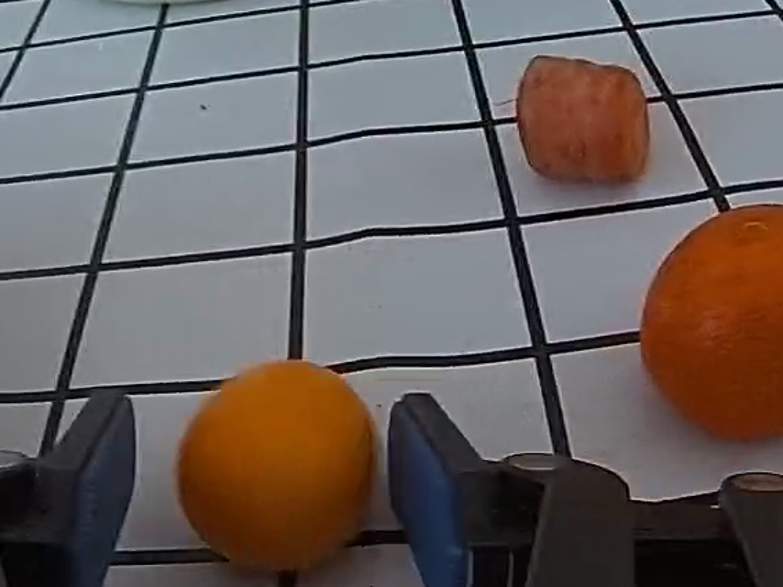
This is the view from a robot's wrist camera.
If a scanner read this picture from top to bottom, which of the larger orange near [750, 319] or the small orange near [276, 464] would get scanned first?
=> the larger orange
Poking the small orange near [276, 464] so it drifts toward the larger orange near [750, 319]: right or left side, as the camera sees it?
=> left
